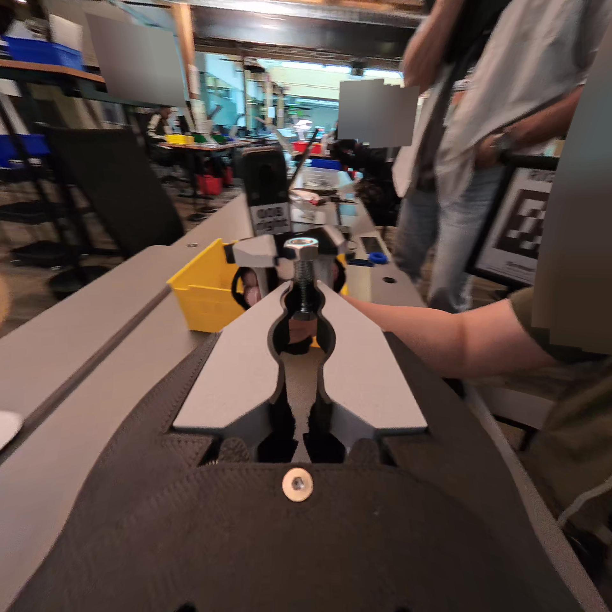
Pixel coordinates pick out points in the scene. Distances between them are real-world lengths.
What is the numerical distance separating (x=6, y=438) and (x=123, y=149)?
0.988 meters

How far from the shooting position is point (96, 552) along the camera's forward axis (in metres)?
0.042

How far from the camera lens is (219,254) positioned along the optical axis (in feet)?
1.861

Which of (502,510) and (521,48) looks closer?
(502,510)

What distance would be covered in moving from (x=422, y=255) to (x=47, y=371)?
1.236m

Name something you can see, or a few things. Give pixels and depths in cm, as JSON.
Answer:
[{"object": "upright threaded steel bolt", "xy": [303, 291], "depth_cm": 13.0}, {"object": "silver hexagonal nut", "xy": [300, 249], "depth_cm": 12.0}]

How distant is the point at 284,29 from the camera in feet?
14.836

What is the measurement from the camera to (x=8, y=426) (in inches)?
11.50

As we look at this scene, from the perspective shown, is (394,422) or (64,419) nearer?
(394,422)

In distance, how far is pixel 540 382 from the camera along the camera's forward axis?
4.509 ft

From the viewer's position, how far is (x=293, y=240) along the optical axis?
13.2 centimetres

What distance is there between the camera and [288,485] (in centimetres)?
5.1

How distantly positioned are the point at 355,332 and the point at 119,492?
7.6 cm

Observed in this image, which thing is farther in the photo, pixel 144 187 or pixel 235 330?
pixel 144 187

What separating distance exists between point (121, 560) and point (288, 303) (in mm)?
90

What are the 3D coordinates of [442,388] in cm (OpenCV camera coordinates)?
(3.9, 2.4, 7.4)

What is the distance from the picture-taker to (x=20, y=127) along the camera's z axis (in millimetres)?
2201

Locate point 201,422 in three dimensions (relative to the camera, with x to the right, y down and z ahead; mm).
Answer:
(-27, 30, 65)
